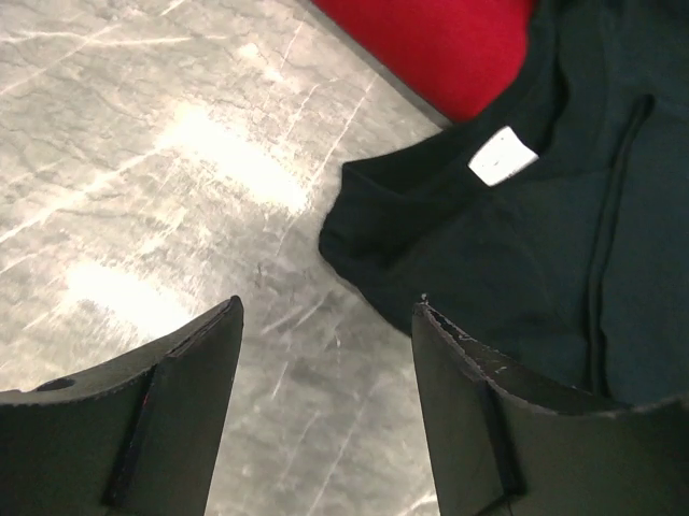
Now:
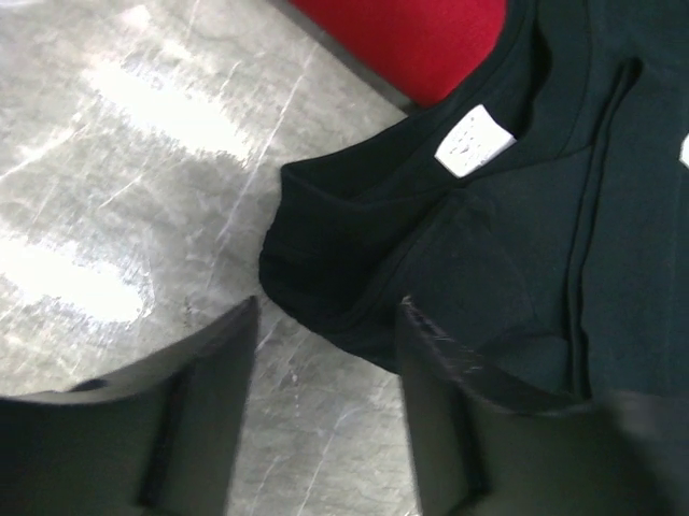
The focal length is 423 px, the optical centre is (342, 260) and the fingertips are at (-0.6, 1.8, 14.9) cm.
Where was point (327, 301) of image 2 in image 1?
[371, 272]
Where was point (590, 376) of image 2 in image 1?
[608, 375]
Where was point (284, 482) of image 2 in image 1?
[321, 437]
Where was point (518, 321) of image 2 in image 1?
[537, 313]
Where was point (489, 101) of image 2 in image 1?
[516, 124]
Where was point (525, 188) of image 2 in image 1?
[547, 198]
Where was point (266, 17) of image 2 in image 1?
[340, 54]
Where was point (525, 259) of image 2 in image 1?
[546, 260]
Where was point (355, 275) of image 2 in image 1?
[396, 254]
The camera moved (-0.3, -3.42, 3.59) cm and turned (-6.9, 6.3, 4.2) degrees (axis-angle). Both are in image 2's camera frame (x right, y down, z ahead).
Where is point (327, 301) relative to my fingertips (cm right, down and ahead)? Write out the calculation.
Same point in image 1: (371, 272)
Lens distortion: small
Without the rotation = (371, 272) rotated by (6.9, -6.3, -4.2) degrees = (323, 221)
Shift in y = 221 - 301 = -80 px
Pixels from centre = 221 - 260 = -39 px
Depth = (focal length · move down - pixels from centre · move ahead) / shift = (423 · (-3.42) - (-39) · 3.59) / (-80) = (-1446.66 - (-140.01)) / (-80) = -1306.65 / (-80) = 16.3 cm
Right of the camera = (x - centre x) · depth / focal length = (327 - 342) · 16.3 / 423 = -0.6 cm
Down from the camera = (y - centre y) · depth / focal length = (301 - 260) · 16.3 / 423 = 1.6 cm
From the fingertips = (right, down, depth) - fingertips = (-0.6, 1.6, 16.3) - (-0.6, 1.8, 14.9) = (0.0, -0.2, 1.4) cm
Would closing now pinch that exact spot? maybe
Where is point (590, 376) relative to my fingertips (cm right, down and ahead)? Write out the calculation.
Same point in image 1: (608, 375)
Lens distortion: small
Without the rotation = (608, 375) rotated by (6.9, -6.3, -4.2) degrees = (547, 300)
Shift in y = 300 - 376 = -76 px
Pixels from centre = 300 - 260 = 40 px
Depth = (focal length · move down - pixels from centre · move ahead) / shift = (423 · (-3.42) - 40 · 3.59) / (-76) = (-1446.66 - 143.6) / (-76) = -1590.26 / (-76) = 20.9 cm
Right of the camera ≈ 12.4 cm
Down from the camera ≈ 5.8 cm
From the fingertips = (right, down, depth) - fingertips = (12.4, 5.8, 20.9) - (-0.6, 1.8, 14.9) = (13.0, 4.0, 6.0) cm
Would closing now pinch that exact spot? no
